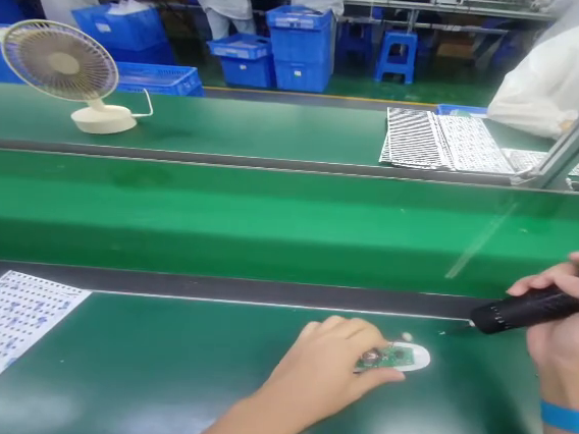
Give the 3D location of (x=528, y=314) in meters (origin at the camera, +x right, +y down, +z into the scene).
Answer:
(0.202, 0.109, 0.226)

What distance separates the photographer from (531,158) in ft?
2.015

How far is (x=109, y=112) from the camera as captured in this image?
788 mm

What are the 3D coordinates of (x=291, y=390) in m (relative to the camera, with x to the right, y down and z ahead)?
(0.002, 0.185, 0.241)

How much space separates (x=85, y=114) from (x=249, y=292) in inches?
26.50

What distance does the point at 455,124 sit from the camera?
75.8cm

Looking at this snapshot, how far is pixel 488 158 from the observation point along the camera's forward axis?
62.3 cm

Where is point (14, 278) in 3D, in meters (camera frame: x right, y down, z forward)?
(-0.331, 0.105, 0.447)

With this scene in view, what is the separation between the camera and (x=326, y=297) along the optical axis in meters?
0.388

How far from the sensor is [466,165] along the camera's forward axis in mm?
604

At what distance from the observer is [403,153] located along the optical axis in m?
0.623

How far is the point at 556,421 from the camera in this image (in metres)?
0.187

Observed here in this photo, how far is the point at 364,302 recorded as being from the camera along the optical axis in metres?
0.385
